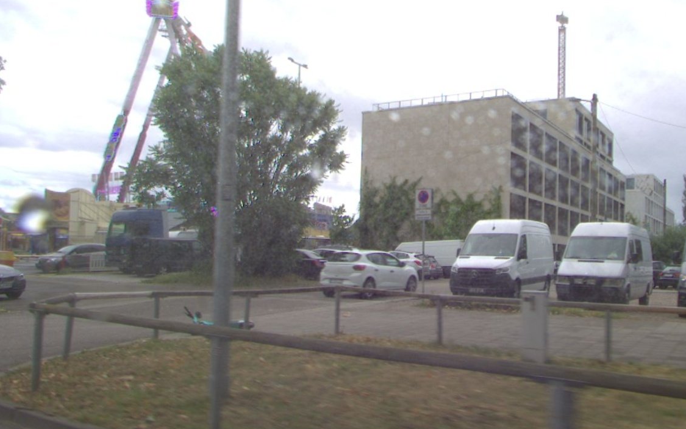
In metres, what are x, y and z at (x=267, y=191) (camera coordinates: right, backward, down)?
(-3.00, -24.82, -0.90)

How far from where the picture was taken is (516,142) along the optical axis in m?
50.3

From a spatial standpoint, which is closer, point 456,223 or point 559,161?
point 456,223

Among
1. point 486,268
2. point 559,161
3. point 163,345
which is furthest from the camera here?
point 559,161

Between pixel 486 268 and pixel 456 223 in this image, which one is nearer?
pixel 486 268

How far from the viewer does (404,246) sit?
44.2 meters

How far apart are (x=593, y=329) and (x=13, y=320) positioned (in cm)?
1156

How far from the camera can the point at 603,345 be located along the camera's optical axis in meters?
9.35

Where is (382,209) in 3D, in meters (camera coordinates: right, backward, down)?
(3.72, -54.48, -0.49)

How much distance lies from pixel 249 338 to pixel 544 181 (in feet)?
167

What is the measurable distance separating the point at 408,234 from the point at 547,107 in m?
33.2

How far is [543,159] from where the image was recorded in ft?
184

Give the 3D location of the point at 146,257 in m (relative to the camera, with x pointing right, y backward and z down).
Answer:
(-9.63, -30.77, 2.05)

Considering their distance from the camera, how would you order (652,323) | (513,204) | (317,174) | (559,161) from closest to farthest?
(652,323) → (317,174) → (513,204) → (559,161)

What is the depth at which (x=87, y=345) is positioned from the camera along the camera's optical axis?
9413mm

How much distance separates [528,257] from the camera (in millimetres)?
18198

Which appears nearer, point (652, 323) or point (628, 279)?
point (652, 323)

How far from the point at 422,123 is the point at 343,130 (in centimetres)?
2820

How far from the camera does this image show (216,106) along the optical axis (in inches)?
931

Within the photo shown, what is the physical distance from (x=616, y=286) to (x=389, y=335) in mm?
7792

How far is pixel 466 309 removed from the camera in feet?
49.7

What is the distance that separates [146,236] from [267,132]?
1275 centimetres

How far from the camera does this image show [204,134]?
24960 millimetres
